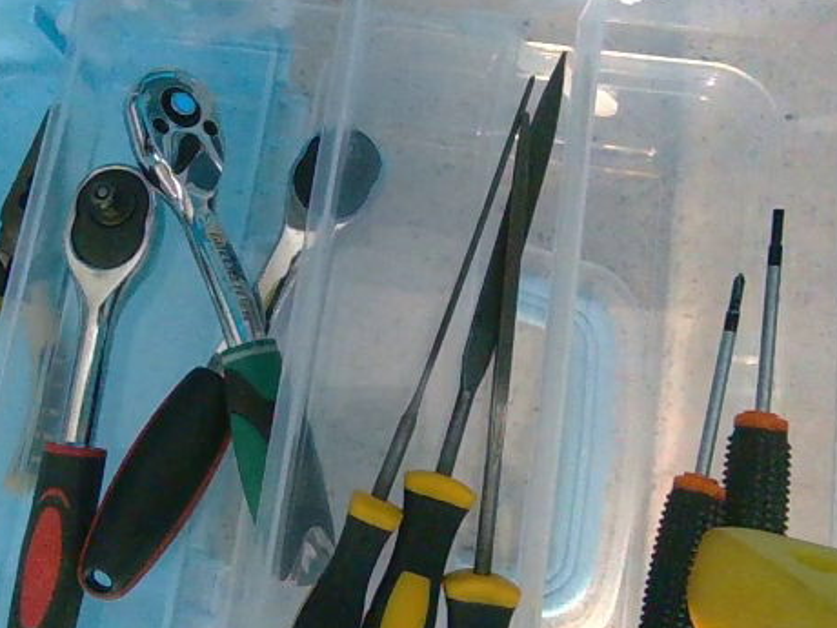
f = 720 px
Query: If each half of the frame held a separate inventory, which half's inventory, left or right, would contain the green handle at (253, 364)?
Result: left
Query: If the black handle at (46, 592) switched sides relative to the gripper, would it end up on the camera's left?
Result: no
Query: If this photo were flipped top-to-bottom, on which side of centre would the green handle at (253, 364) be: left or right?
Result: left
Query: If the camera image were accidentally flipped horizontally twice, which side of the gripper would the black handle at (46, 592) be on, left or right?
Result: left
